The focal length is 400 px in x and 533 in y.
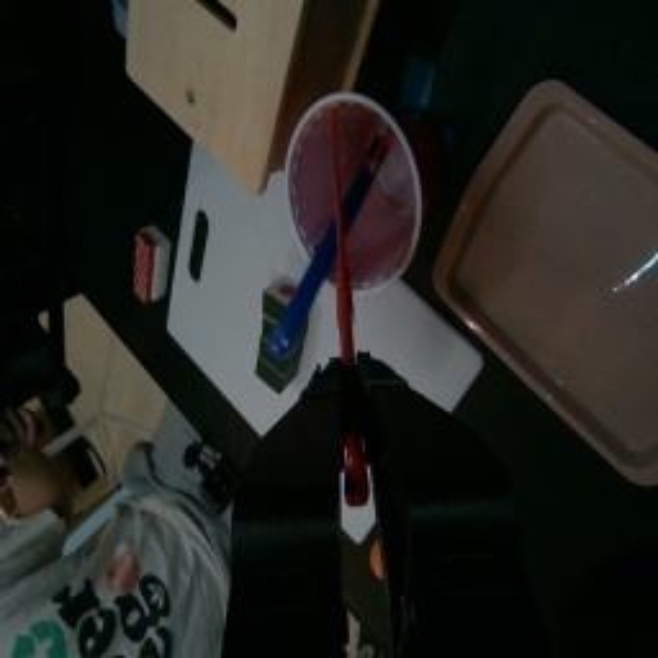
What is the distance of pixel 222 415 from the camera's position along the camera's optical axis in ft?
1.955

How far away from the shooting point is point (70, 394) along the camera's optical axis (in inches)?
33.92

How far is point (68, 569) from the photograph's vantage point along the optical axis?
0.819 meters

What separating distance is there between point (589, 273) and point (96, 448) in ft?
10.397

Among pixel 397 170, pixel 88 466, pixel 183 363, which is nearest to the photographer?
pixel 397 170

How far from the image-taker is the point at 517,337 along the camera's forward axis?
1.122 feet

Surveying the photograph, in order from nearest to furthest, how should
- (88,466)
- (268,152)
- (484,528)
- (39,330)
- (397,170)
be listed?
(484,528) < (268,152) < (397,170) < (39,330) < (88,466)

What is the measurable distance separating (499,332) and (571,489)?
0.127 metres

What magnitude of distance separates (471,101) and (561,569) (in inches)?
13.26

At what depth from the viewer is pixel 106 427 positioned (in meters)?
2.593

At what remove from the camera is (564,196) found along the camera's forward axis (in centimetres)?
29.2

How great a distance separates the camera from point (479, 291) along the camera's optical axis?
347 mm

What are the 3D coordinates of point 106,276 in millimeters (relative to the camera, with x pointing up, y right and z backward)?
(65, -364, -646)

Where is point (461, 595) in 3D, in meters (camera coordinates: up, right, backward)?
(-0.034, 0.022, -0.068)

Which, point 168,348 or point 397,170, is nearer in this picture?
point 397,170

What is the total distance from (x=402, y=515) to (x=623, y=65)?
0.951 ft

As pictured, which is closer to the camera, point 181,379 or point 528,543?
point 528,543

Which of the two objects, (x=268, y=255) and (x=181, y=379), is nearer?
(x=268, y=255)

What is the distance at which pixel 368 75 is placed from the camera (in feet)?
1.098

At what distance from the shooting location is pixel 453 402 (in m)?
0.391

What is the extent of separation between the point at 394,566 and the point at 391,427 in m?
0.032

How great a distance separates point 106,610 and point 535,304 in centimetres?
87.2

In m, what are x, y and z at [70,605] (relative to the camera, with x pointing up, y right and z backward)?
(-0.395, -0.499, -0.761)
